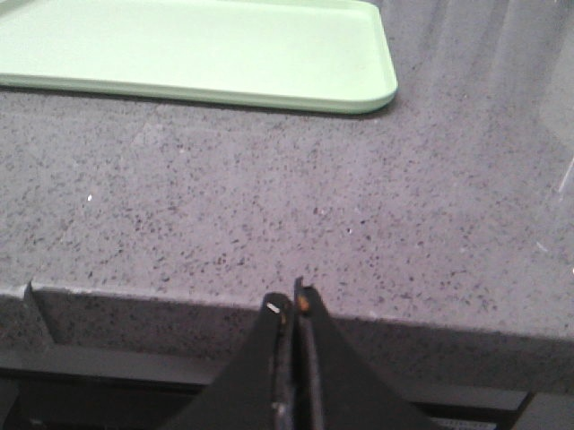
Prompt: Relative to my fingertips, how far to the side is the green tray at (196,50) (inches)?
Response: left 3.1 in

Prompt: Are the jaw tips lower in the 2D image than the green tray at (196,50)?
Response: yes

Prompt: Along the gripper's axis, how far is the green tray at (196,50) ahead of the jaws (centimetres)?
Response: 29.9 cm

